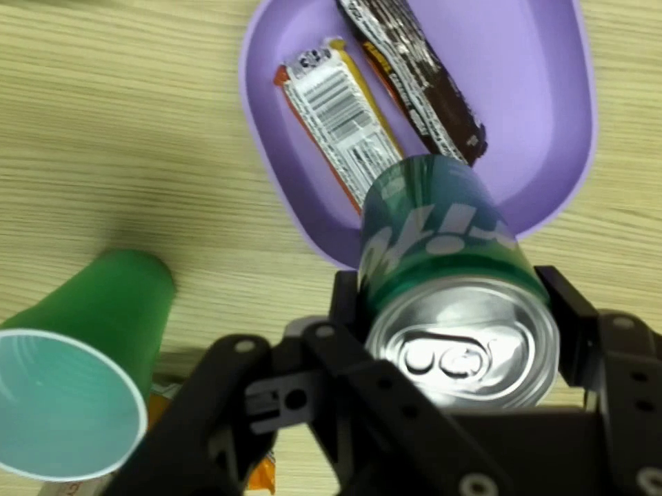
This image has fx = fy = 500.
[request] So how far away from us is the barcoded bar @ 345,117 in this picture? Report lengths in cm.
[reply] 27.4 cm.
[request] What's the z-distance of the spot at pixel 618,215 from the camera? Report lengths in cm.
[reply] About 33.3 cm.
[request] From the camera's point of view, is the purple tray @ 531,90 more than 20 cm away?
[reply] Yes
